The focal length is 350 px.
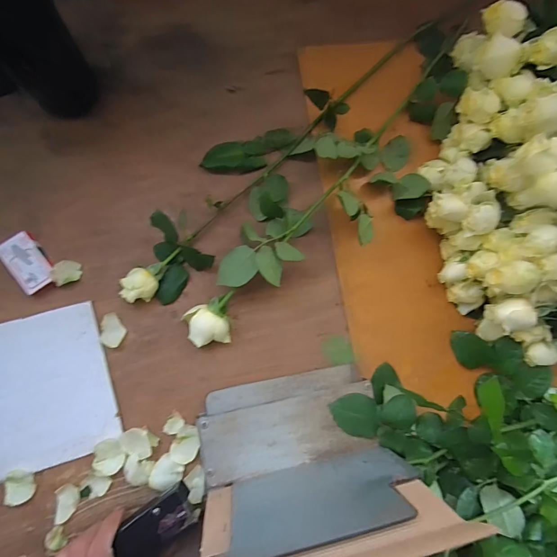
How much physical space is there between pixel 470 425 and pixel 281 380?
0.216 m

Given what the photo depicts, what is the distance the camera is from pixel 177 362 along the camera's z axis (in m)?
0.439

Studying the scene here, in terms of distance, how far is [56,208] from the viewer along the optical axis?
447 mm

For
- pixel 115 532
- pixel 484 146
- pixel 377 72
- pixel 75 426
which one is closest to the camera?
pixel 115 532

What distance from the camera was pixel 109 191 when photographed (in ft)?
1.512

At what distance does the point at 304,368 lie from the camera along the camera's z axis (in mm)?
460

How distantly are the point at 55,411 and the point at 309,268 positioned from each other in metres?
0.356

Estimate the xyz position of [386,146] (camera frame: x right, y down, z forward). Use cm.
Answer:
(15.4, -18.9, 50.1)

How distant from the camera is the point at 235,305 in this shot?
45.6 centimetres

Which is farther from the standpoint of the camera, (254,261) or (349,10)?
(349,10)

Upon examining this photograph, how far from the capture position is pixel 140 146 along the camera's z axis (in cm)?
47.2

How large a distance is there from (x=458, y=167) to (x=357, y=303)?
21.6cm

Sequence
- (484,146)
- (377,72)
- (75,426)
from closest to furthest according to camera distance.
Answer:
(75,426) < (484,146) < (377,72)

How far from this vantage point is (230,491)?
38.9 centimetres

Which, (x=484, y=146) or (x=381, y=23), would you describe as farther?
(x=381, y=23)

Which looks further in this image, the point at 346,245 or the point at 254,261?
the point at 346,245

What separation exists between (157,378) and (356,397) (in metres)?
0.247

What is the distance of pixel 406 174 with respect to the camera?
0.496m

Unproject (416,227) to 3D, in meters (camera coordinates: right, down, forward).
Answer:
(0.194, -0.071, 0.494)

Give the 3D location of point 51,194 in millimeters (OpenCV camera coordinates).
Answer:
(-291, -108, 449)

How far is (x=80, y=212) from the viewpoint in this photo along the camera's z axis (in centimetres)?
45.3

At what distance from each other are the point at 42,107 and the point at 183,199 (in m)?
0.209

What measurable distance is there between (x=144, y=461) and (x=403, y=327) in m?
0.369
